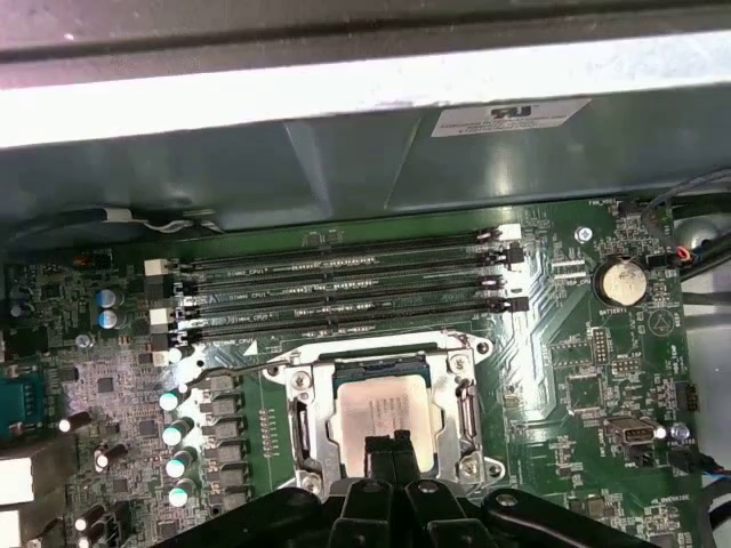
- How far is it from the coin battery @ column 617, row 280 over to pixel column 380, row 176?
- 13.0 cm.
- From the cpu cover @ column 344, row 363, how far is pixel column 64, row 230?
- 11.8 cm.
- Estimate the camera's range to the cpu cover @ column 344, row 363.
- 19.9 cm.
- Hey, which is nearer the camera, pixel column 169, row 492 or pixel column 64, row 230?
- Pixel column 64, row 230.
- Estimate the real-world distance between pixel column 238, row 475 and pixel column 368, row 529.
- 12.4 cm.
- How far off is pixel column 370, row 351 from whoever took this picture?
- 20.1 cm.
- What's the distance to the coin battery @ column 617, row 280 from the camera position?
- 20.1 cm.
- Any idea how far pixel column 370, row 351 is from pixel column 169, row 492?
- 10.9 cm.
